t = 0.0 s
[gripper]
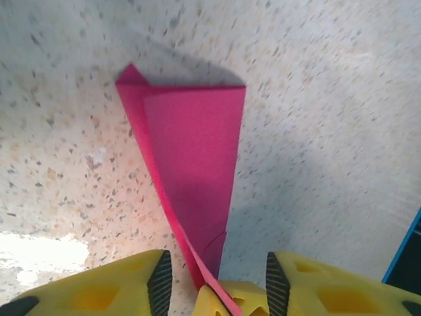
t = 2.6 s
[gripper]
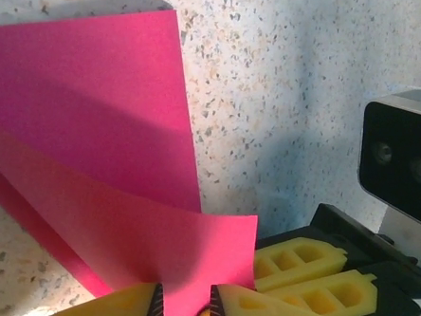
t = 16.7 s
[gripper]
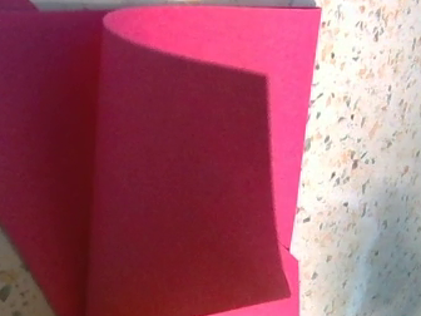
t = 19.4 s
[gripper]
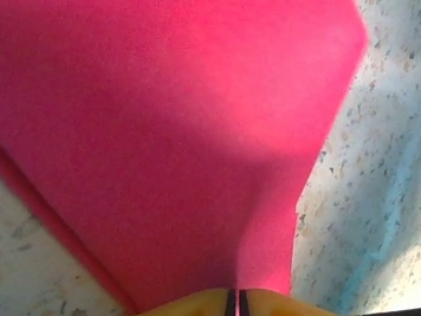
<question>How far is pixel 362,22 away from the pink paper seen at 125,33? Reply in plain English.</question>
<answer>I get 6.1 cm.</answer>
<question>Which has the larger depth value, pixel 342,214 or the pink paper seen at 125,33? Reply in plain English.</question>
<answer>The farther one is pixel 342,214.</answer>
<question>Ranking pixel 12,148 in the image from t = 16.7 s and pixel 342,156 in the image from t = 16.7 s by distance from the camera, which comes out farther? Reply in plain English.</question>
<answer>Pixel 342,156 in the image from t = 16.7 s, by depth.</answer>
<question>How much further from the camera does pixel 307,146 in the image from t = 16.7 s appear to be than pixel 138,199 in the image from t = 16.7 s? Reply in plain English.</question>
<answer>It's 4.9 cm deeper.</answer>
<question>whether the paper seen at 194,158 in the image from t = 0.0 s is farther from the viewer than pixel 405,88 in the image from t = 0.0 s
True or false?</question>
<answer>false</answer>
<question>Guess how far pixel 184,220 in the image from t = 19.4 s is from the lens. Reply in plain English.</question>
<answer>Its depth is about 7.7 cm.</answer>
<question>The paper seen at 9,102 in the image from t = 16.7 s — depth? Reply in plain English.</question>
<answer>Around 5.6 cm.</answer>
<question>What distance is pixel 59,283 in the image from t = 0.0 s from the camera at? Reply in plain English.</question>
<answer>Somewhere near 7.0 cm.</answer>
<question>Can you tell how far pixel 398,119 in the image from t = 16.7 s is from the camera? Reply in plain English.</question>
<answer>15.3 cm, roughly.</answer>
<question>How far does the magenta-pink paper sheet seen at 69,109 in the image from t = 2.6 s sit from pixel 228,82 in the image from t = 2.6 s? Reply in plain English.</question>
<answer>About 7.1 cm, straight-line.</answer>
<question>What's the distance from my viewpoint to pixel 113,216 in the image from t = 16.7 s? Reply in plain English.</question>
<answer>Maybe 6.8 cm.</answer>
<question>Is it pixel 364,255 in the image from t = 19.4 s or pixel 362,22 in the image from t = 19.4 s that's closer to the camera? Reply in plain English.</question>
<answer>Pixel 362,22 in the image from t = 19.4 s, by the look of it.</answer>
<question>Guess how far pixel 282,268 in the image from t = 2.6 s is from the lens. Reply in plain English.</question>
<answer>I'd say 14.6 cm.</answer>
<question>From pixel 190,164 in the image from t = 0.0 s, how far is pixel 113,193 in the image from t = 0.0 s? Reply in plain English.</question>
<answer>Just about 4.3 cm.</answer>
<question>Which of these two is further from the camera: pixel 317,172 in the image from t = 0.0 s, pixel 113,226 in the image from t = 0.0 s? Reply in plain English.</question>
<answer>Pixel 317,172 in the image from t = 0.0 s, by depth.</answer>
